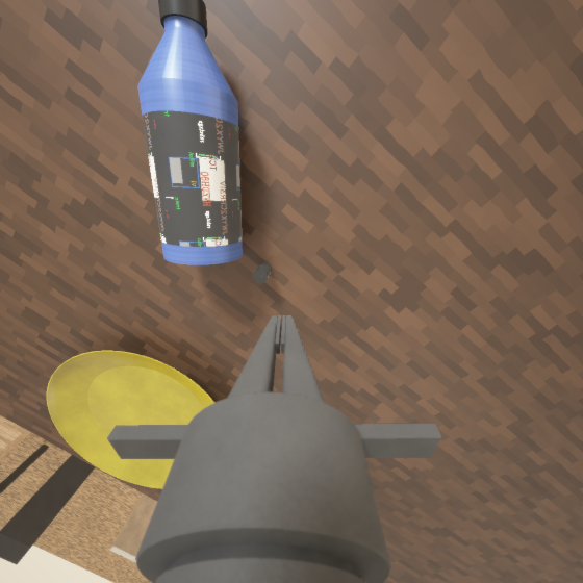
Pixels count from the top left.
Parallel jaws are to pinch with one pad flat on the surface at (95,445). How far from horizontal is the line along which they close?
65 deg
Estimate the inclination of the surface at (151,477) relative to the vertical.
60 deg
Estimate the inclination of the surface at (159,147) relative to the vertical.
71 deg
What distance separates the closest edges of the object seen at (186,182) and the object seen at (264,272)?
19 millimetres
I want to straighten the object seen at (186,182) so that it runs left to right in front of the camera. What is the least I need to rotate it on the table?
87 deg
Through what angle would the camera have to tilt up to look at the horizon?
68 deg
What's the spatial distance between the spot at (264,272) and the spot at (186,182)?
99 millimetres
